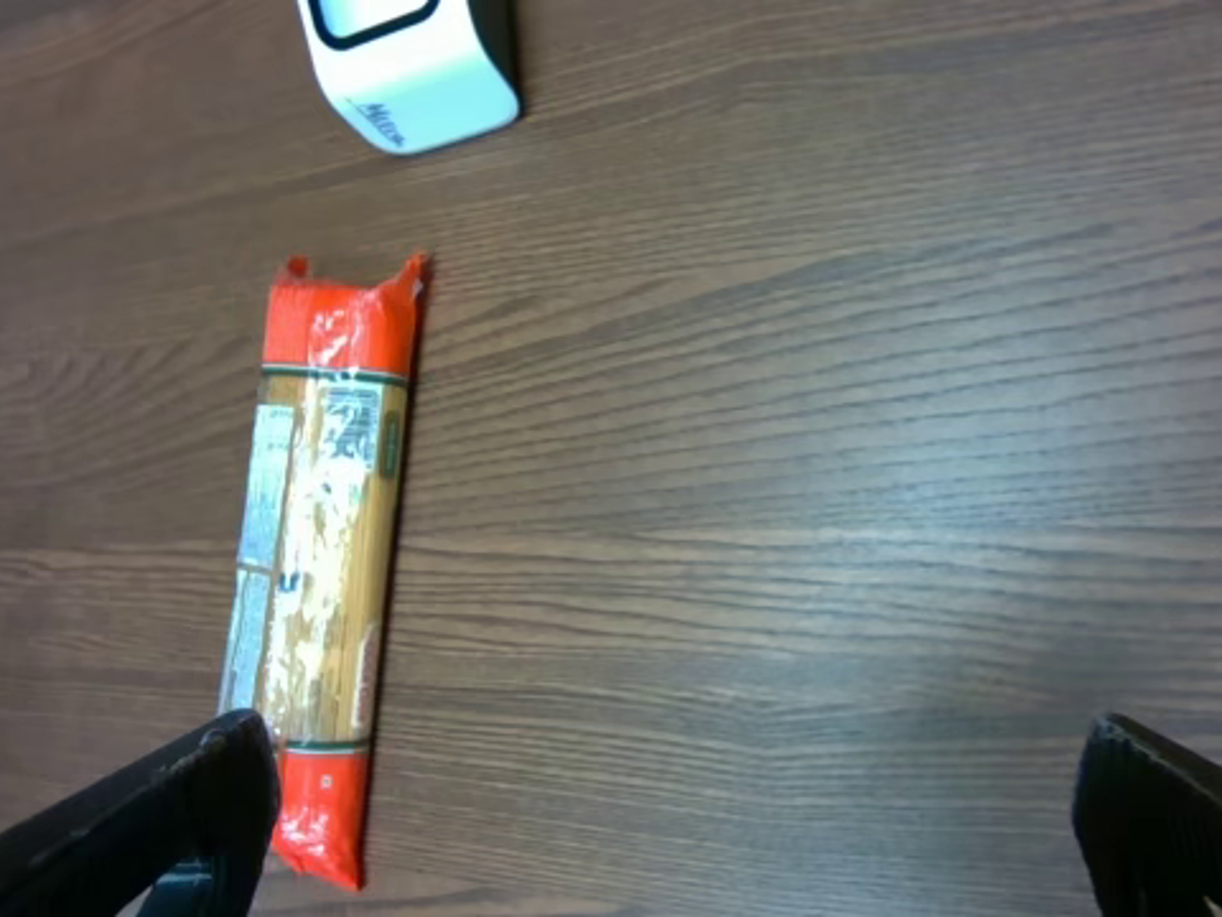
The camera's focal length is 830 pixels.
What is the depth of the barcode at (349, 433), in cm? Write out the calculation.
Physical size ≈ 3.5 cm
Endpoints: (347, 460), (353, 389)
Apparent size = √((353 - 347)² + (460 - 389)²) = 71 px
Depth = focal length × physical size / apparent size = 830 × 3.5 / 71 = 40.9 cm
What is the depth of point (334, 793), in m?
0.394
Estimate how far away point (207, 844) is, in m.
0.082
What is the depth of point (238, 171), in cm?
49.7
